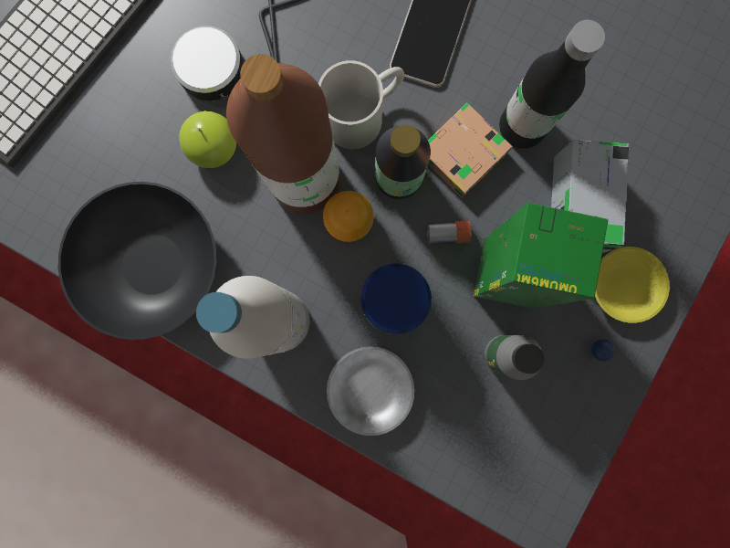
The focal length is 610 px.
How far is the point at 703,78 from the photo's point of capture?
0.772 m

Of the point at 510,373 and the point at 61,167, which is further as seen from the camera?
the point at 61,167

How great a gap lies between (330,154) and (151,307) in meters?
0.305

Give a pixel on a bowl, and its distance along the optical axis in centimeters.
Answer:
[137, 260], 75.3 centimeters

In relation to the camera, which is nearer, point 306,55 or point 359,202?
point 359,202

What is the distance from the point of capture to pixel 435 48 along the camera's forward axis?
2.529 feet

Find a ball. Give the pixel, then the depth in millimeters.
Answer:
(602, 350), 715 millimeters

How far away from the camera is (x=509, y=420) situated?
0.733m

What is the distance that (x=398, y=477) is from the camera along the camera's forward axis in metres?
1.603

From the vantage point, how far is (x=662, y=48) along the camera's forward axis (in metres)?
0.776

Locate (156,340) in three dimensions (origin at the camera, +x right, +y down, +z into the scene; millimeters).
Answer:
(-560, 178, 1645)

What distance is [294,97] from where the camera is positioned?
0.490 metres

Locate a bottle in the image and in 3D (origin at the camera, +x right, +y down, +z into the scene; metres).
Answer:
[285, 132], at (-0.066, -0.116, 0.505)

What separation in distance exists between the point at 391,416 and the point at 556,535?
9.40 inches

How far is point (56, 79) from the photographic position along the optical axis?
76.3 cm

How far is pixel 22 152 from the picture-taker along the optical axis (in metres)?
0.764

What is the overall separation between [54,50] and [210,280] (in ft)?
1.194

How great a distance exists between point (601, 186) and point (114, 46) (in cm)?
62.4

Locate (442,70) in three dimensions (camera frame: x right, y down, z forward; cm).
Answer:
(9.7, -25.5, 76.8)

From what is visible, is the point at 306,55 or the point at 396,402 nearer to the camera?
the point at 396,402
